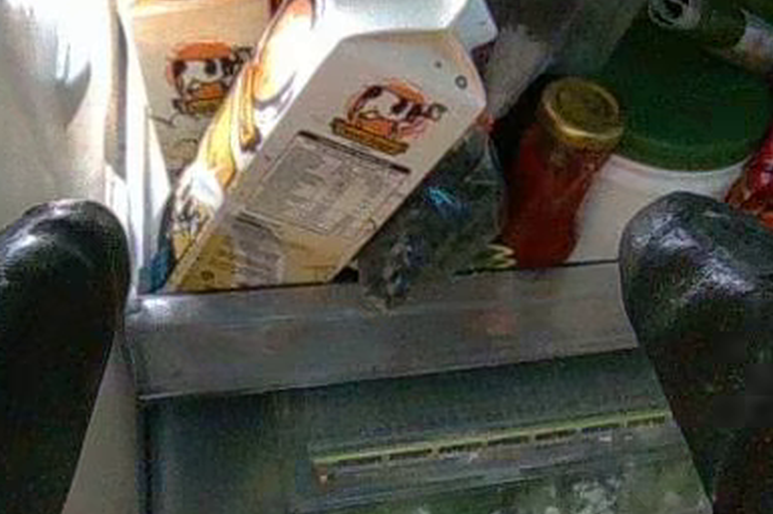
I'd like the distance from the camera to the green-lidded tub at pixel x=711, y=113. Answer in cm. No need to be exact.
38 centimetres
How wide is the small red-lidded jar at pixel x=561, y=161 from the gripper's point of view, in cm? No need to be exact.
4 centimetres
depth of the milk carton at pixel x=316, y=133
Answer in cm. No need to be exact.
31 centimetres
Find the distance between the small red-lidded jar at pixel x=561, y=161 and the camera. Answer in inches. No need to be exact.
14 inches
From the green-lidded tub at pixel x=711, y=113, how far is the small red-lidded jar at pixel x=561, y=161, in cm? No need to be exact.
8 centimetres
